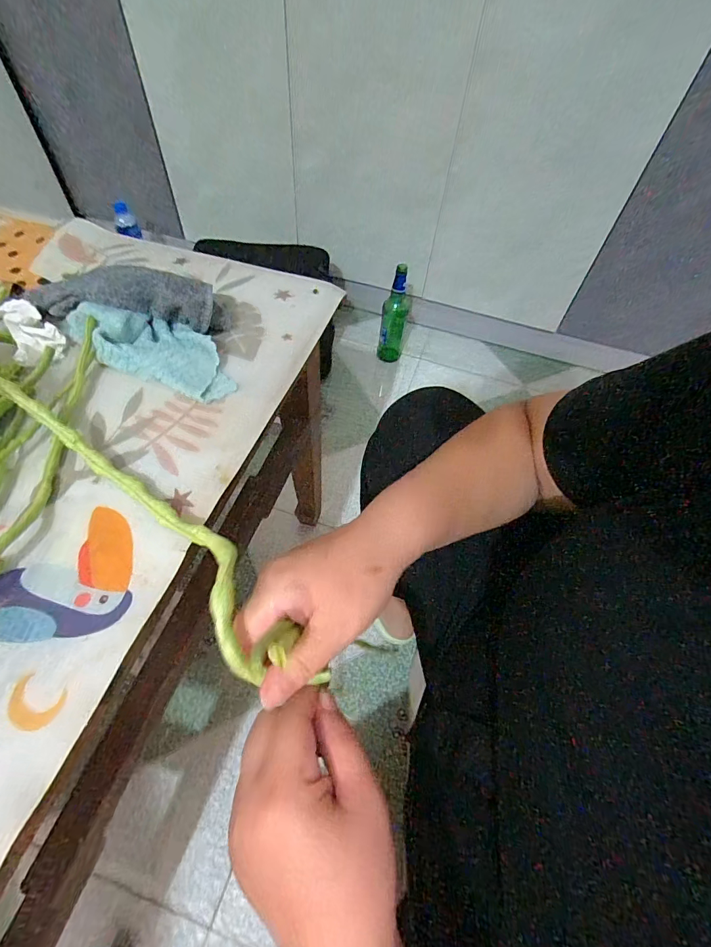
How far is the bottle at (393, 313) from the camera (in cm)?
107.5
